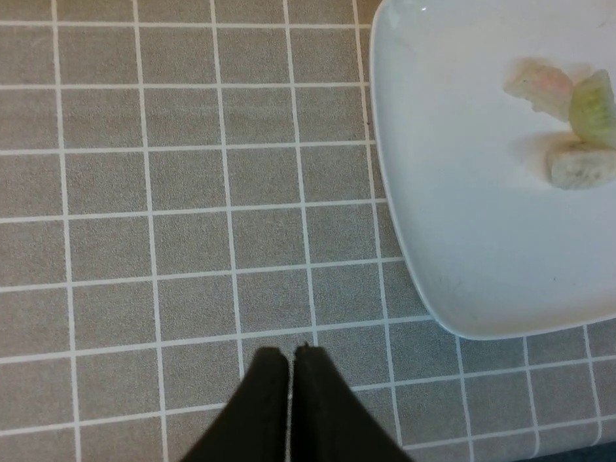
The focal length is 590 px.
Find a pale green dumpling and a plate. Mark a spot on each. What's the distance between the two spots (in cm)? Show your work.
Pale green dumpling: pixel (595, 118), depth ≈ 40.1 cm
Plate: pixel (537, 259), depth ≈ 40.1 cm
Offset across the image ≈ 10.3 cm
Depth offset = 40.1 - 40.1 = 0.0 cm
Distance = √(offset across the image² + depth offset²) = √(10.3² + 0.0²) = 10.3 cm
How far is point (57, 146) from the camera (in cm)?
34.7
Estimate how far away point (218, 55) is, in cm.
37.4
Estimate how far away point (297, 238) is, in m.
0.372
